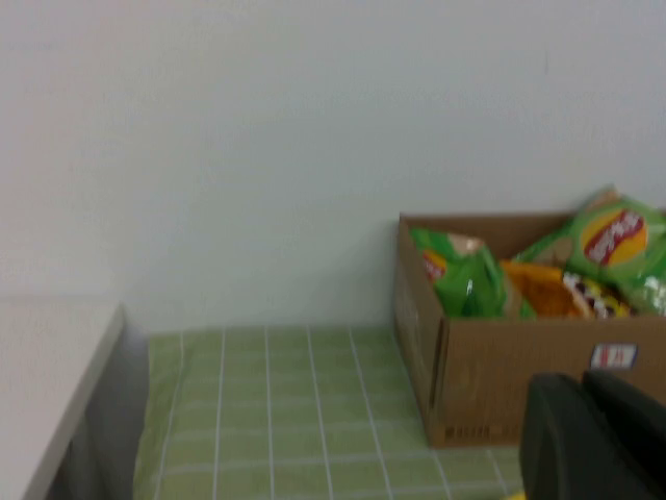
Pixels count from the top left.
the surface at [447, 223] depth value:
69cm
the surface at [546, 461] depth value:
10cm
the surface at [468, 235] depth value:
70cm
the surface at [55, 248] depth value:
70cm
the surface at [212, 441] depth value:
58cm
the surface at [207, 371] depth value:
67cm
